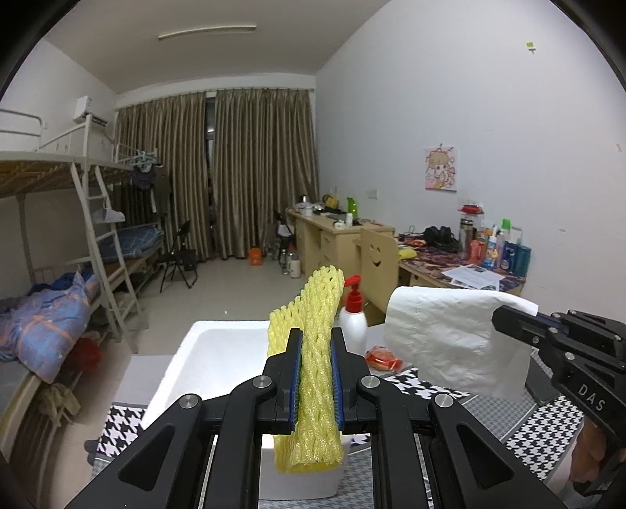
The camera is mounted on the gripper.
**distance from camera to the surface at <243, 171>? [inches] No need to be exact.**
approx. 129in

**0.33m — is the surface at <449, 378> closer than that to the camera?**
yes

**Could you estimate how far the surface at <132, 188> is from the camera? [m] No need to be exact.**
approx. 2.76m

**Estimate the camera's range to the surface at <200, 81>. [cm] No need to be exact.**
approx. 256cm

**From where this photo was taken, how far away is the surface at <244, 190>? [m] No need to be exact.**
approx. 3.38m

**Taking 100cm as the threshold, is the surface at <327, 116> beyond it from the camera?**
yes

